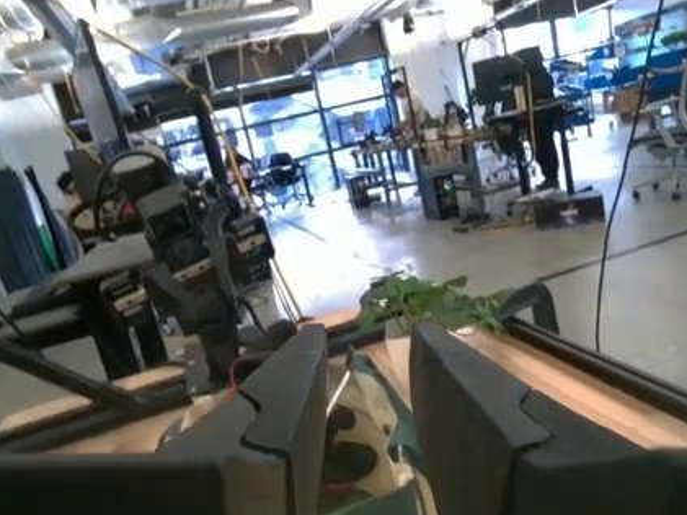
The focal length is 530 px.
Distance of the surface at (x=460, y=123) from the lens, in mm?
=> 5118
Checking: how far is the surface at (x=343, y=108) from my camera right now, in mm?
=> 5691
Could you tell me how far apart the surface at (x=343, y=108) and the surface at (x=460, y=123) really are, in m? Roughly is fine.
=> 1.30
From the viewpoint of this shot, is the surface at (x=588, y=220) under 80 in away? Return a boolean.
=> False
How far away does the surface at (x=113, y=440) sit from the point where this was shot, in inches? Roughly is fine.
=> 26
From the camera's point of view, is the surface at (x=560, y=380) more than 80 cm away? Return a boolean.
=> False
